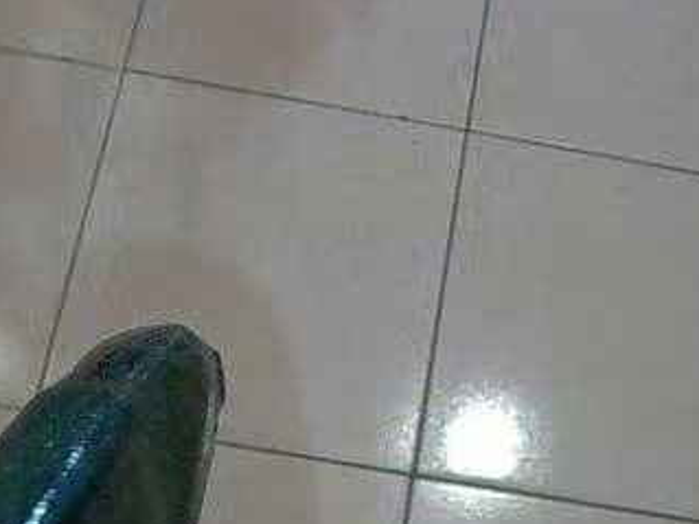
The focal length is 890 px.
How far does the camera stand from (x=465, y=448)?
0.700 meters

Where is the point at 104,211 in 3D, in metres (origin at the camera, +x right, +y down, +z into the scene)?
(-0.200, -0.040, 0.757)

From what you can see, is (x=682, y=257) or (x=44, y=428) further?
(x=682, y=257)

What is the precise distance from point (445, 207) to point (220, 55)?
240mm

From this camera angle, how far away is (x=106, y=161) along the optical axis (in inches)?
30.44

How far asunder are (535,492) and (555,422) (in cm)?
6.0

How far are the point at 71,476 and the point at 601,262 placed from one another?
0.737 meters

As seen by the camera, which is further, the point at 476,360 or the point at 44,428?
the point at 476,360

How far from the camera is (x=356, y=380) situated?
0.717 metres

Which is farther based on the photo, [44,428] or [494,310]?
[494,310]

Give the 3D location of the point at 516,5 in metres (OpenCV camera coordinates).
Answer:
(0.156, -0.238, 0.845)

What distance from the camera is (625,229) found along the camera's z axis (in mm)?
776

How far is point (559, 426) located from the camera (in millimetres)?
711

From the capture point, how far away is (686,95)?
2.707 ft

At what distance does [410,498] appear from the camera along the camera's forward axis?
2.249ft

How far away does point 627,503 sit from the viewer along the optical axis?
0.693 metres

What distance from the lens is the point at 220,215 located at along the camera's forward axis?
760mm

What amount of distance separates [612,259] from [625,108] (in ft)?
0.490

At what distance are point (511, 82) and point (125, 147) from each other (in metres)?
0.344

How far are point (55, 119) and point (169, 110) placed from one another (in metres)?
0.094

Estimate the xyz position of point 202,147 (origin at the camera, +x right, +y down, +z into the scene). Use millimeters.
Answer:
(-124, -96, 782)
